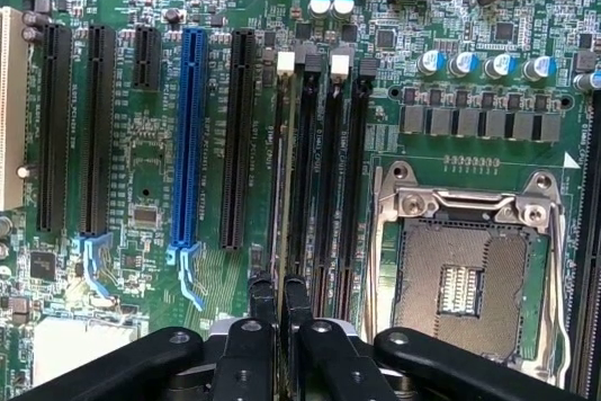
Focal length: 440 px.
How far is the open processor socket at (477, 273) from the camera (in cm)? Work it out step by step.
Physical size ≈ 7.6 cm
Edges: (367, 266), (562, 279)
Size in pixels = sqrt((562 - 367)^2 + (279 - 266)^2) = 195 px
Depth = focal length * physical size / size in pixels = 440 * 7.6 / 195 = 17.1 cm
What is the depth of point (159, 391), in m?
0.10
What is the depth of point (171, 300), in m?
0.20
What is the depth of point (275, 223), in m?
0.19
